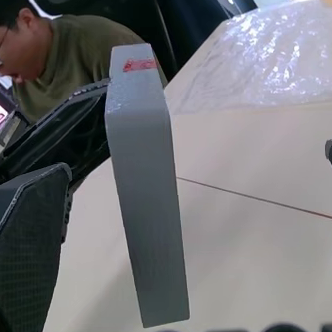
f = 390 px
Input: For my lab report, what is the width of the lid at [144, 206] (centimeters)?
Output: I'd say 1.5 cm.
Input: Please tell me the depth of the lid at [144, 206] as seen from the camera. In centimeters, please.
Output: I'd say 10.0 cm.
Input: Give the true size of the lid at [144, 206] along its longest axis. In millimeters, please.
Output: It's 90 mm long.
